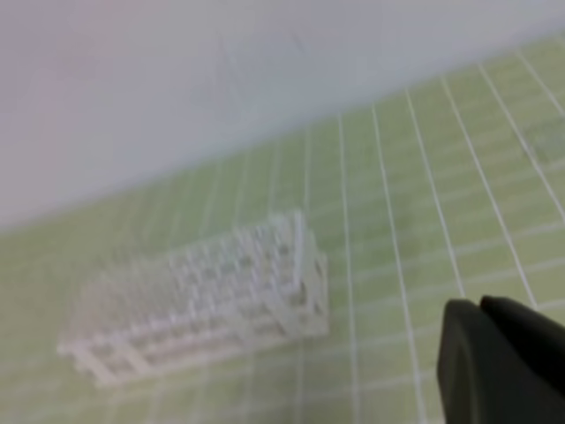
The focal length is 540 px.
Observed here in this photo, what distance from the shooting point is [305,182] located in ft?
2.168

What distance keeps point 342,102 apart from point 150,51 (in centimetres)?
27.5

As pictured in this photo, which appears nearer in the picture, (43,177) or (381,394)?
(381,394)

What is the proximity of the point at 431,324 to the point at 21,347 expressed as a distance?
488 mm

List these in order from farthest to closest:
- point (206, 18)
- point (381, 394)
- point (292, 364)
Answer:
point (206, 18) → point (292, 364) → point (381, 394)

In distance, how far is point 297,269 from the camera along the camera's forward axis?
0.446m

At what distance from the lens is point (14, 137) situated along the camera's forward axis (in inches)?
32.96

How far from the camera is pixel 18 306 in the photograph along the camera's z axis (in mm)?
727

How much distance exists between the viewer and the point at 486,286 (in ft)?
1.431

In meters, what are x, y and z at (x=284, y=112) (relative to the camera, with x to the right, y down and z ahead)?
(0.017, -0.169, 0.792)

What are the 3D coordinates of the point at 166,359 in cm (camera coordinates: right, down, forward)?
(-10.1, 12.5, 51.1)

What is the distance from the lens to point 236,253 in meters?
0.500

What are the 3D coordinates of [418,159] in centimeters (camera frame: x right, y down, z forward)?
(16.1, -7.5, 59.9)

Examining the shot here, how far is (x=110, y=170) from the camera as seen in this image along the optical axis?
2.867 ft

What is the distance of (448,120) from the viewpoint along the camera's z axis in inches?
24.74

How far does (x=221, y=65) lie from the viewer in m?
0.750

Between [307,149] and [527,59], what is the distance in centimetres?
28.6

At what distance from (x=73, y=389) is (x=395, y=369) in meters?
0.336

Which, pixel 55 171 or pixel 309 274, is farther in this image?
pixel 55 171

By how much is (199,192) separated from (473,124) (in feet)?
1.208

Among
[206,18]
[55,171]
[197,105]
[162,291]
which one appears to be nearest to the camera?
[162,291]

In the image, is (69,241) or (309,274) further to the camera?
(69,241)

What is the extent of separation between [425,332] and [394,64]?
435mm
